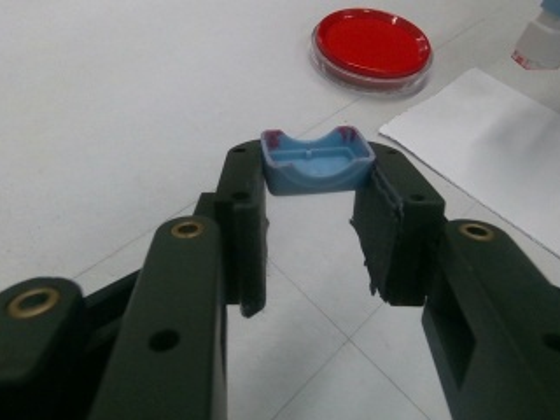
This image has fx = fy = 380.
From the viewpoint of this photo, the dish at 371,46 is 10in away.
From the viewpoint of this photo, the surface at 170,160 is 8in away.
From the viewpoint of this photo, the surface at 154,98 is 9in away.
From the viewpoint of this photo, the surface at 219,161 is 8in away.
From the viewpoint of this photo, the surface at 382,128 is 9in away.
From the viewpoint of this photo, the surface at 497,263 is 3in away.
